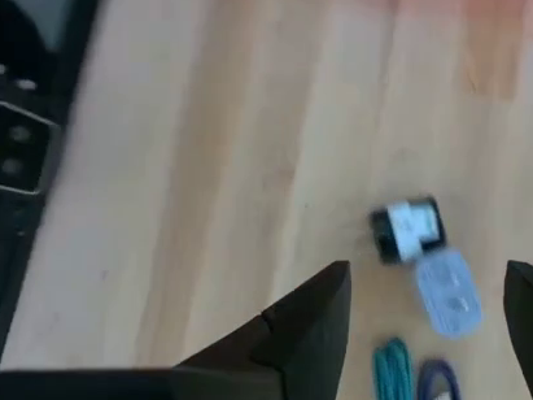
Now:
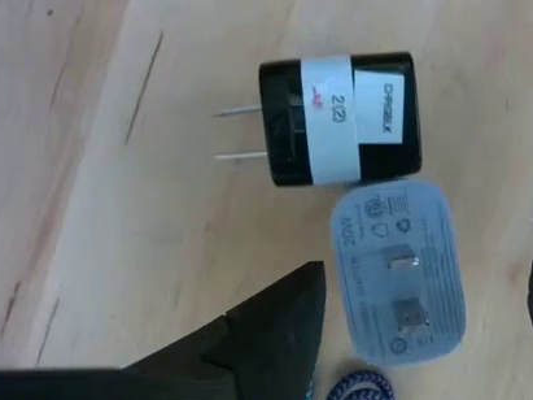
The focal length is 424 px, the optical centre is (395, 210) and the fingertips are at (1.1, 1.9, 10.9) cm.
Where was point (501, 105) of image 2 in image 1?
[478, 207]
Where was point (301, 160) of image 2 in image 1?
[395, 251]
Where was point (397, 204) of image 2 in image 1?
[442, 263]
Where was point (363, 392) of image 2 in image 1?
[437, 370]
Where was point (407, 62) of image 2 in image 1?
[432, 199]
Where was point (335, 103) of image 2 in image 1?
[405, 223]
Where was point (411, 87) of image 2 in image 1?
[436, 210]
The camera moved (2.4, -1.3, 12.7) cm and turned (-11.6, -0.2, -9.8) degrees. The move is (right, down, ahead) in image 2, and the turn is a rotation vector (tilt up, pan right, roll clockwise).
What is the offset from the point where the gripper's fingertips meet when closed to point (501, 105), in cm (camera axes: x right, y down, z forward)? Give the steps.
Same point in image 1: (478, 207)
Lens distortion: small
With the camera's turn undone = (478, 207) rotated by (11.6, 0.2, 9.8) degrees = (488, 135)
Shift in y = 135 − 105 = 30 px
Pixels from centre = 135 − 210 = -75 px
Depth = (focal length × move down − pixels from centre × move ahead) ÷ shift = (424 × (-1.3) − (-75) × 12.7) ÷ 30 = (-551.2 − (-952.5)) ÷ 30 = 401.3 ÷ 30 = 13.4 cm
Right of the camera = (x − centre x) × depth ÷ focal length = (501 − 395) × 13.4 ÷ 424 = 3.4 cm
Down from the camera = (y − centre y) × depth ÷ focal length = (105 − 210) × 13.4 ÷ 424 = -3.3 cm
From the fingertips = (right, down, depth) − fingertips = (3.4, -3.3, 13.4) − (1.1, 1.9, 10.9) = (2.3, -5.2, 2.5) cm
Is that point where the fingertips would close? no
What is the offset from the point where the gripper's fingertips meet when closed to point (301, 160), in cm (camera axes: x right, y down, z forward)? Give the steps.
Same point in image 1: (395, 251)
Lens distortion: small
With the camera's turn undone = (395, 251) rotated by (11.6, 0.2, 9.8) degrees = (397, 165)
Shift in x = 397 − 301 = 96 px
Pixels from centre = 397 − 395 = 2 px
Depth = (focal length × move right − pixels from centre × move ahead) ÷ shift = (424 × 2.4 − 2 × 12.7) ÷ 96 = (1017.6 − 25.4) ÷ 96 = 992.2 ÷ 96 = 10.3 cm
Right of the camera = (x − centre x) × depth ÷ focal length = (301 − 395) × 10.3 ÷ 424 = -2.3 cm
Down from the camera = (y − centre y) × depth ÷ focal length = (160 − 210) × 10.3 ÷ 424 = -1.2 cm
From the fingertips = (right, down, depth) − fingertips = (-2.3, -1.2, 10.3) − (1.1, 1.9, 10.9) = (-3.4, -3.1, -0.6) cm
Is that point where the fingertips would close? no
